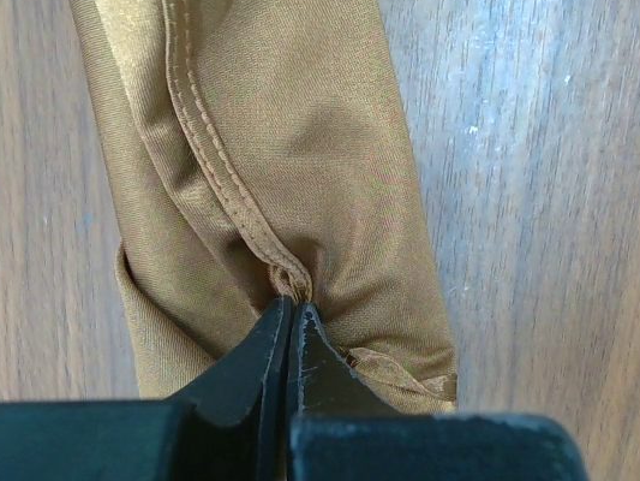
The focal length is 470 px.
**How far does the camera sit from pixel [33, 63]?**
Roughly 149 mm.

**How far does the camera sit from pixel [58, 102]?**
Roughly 151 mm.

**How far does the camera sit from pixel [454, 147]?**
Roughly 143 mm.

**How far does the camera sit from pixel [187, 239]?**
Roughly 147 mm.

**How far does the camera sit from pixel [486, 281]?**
Roughly 150 mm.

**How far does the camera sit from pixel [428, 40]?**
Roughly 137 mm.

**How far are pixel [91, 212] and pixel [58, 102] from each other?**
Roughly 37 mm.

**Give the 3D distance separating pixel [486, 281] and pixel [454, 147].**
Roughly 44 mm.

